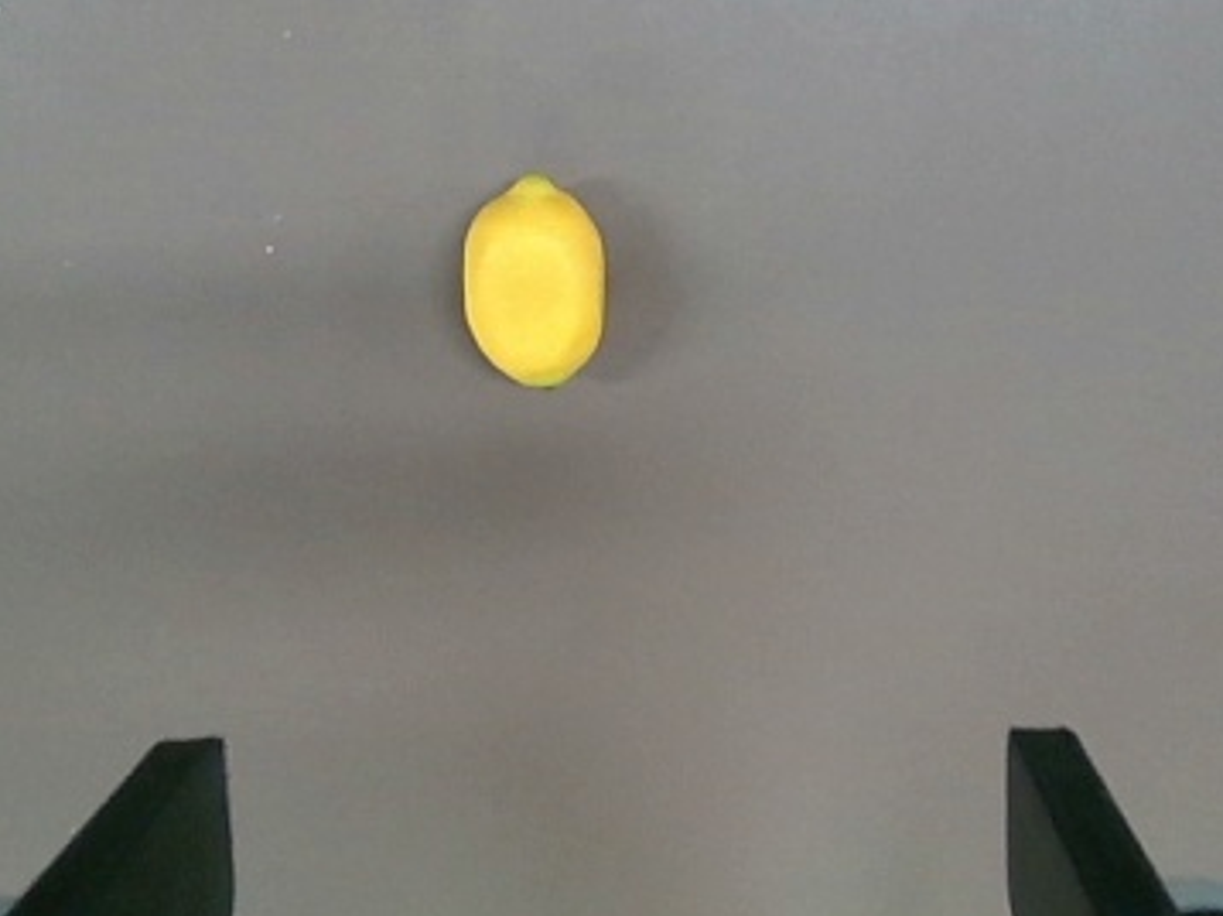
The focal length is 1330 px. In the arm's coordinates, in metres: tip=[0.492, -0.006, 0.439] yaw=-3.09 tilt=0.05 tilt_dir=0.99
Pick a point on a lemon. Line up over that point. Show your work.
Lemon: at (534, 278)
Spot straight below the gripper: (698, 258)
Gap right in the picture ≈ -0.067 m
Gap up in the picture ≈ -0.001 m
Picture right, in the arm's axes = (cos(yaw), sin(yaw)) = (cos(-3.09), sin(-3.09)) = (-0.999, -0.052)
Picture up, in the arm's axes = (-sin(yaw), cos(yaw)) = (0.052, -0.999)
Move = gap right · picture right + gap up · picture up = -0.067 · (-0.999, -0.052) + (-0.001) · (0.052, -0.999) = (0.067, 0.004) m
Goal = tip + move = (0.492, -0.006) + (0.067, 0.004) = (0.559, -0.002) m
Distance to move = √(0.067² + 0.004²) = 0.067 m
Lined up before moving (within 0.02 m)? 0.067 ≥ 0.02, so no
